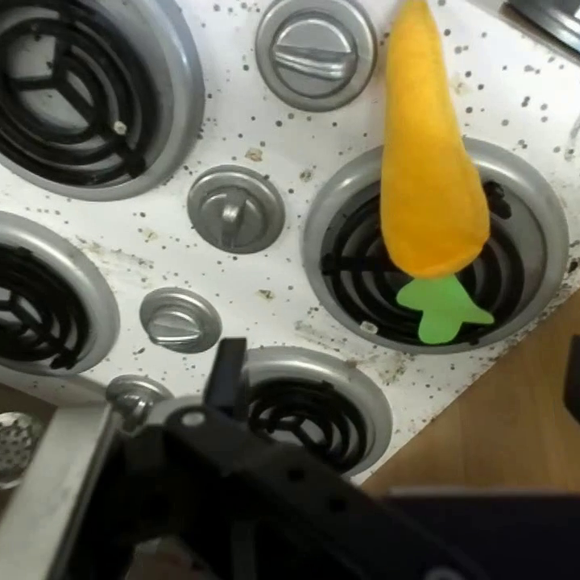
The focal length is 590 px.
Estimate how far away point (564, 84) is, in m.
0.244
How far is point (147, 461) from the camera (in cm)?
10.9
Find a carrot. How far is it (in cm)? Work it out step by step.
Pixel: (431, 177)
Endpoints: (381, 174), (477, 169)
Span in the image = √((477 − 381)² + (174 − 169)²) = 96 px
Real span ≈ 3.9 cm
Distance = focal length × real span ÷ span in the image = 590 × 3.9 ÷ 96 = 24.0 cm
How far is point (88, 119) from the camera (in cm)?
28.1
